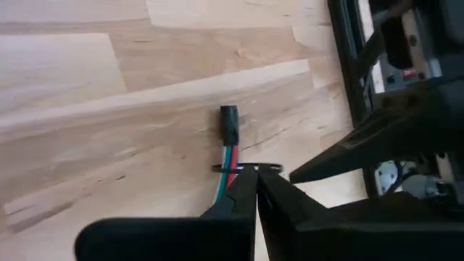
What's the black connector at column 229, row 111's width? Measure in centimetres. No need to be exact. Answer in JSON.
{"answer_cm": 2}

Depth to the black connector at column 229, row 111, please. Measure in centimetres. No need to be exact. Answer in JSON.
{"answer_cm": 22}

